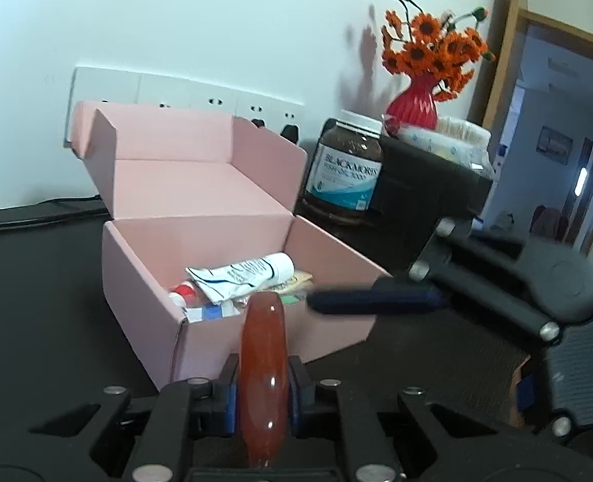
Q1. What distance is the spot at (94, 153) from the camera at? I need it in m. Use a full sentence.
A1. Measured from the camera, the spot at (94, 153) is 0.256 metres away.

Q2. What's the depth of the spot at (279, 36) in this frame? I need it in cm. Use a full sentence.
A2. From the viewpoint of this photo, the spot at (279, 36) is 56.1 centimetres away.

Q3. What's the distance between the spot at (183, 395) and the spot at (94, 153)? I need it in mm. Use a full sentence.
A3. From the spot at (183, 395) to the spot at (94, 153) it is 235 millimetres.

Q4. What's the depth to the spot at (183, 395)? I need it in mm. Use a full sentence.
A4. From where the picture was taken, the spot at (183, 395) is about 88 millimetres away.

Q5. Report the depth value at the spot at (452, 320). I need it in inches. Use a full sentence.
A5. The spot at (452, 320) is at a depth of 15.1 inches.

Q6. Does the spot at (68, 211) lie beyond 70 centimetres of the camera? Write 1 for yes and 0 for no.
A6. 0

